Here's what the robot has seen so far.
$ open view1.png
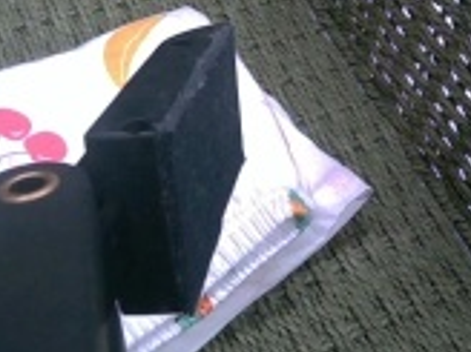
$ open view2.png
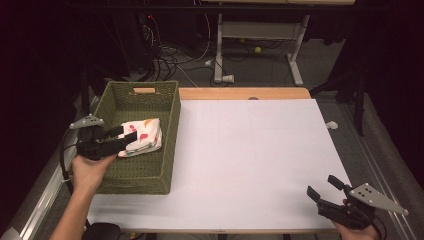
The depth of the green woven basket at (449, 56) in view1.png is two hundred twenty-eight millimetres.
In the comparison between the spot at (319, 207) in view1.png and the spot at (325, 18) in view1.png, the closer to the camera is the spot at (319, 207) in view1.png.
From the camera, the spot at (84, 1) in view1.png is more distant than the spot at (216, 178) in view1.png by two hundred twenty-five millimetres.
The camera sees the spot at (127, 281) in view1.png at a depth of eighty-nine millimetres.
